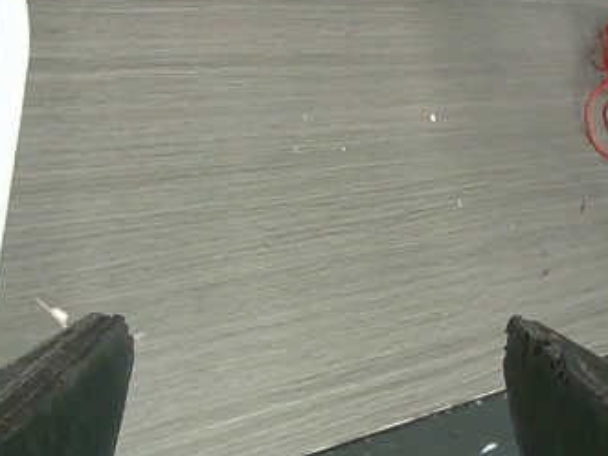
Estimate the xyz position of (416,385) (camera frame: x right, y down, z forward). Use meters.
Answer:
(0.069, 0.097, 0.441)

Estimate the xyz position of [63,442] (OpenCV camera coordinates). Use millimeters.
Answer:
(-36, 33, 110)

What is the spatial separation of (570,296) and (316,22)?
0.27 metres

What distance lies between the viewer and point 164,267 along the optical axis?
1.250 feet

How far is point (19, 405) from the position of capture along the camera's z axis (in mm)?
96

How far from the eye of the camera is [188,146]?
0.40m

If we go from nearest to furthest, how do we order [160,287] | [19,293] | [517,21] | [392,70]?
[19,293], [160,287], [392,70], [517,21]

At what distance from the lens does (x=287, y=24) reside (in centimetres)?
45.1

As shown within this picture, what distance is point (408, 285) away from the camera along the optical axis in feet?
1.49

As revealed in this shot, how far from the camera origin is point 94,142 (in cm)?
37.8

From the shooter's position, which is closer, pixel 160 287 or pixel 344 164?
pixel 160 287

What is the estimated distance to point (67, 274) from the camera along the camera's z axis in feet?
1.17

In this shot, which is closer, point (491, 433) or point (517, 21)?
point (491, 433)

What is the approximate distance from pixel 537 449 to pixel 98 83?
32.2 centimetres

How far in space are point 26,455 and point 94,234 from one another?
28.0cm

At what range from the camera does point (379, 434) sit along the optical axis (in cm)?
42.1

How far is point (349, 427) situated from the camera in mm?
413

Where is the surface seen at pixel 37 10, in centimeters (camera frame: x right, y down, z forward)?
(-13.7, -11.2, 37.8)

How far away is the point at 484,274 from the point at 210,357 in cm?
20.4

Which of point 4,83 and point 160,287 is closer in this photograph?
point 4,83

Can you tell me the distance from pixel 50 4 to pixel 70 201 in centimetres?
10.6

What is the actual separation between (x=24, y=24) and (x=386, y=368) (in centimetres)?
28.8

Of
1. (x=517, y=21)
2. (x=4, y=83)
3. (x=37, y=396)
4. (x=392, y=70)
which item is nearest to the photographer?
(x=37, y=396)
